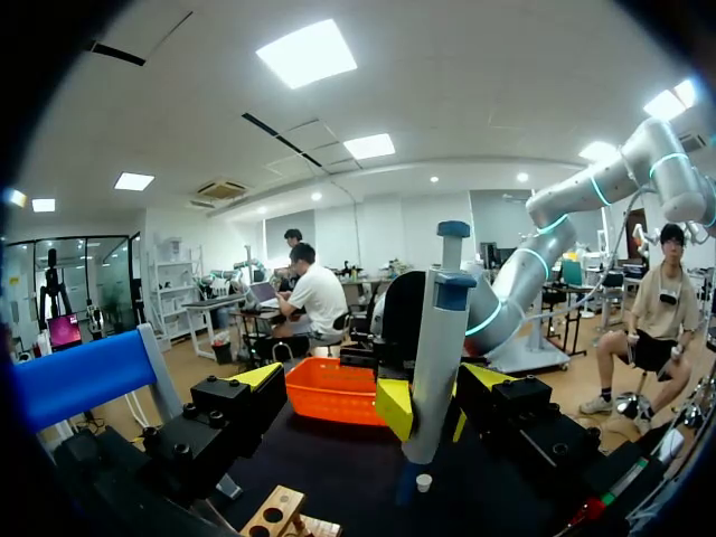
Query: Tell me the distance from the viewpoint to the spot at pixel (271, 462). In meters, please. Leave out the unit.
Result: 0.29
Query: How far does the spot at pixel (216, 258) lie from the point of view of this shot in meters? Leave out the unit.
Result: 4.74
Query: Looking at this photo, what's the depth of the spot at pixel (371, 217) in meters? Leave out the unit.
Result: 5.25
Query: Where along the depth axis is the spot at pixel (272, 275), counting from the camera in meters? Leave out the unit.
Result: 3.09
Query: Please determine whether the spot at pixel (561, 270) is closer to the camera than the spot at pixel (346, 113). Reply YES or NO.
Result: NO.
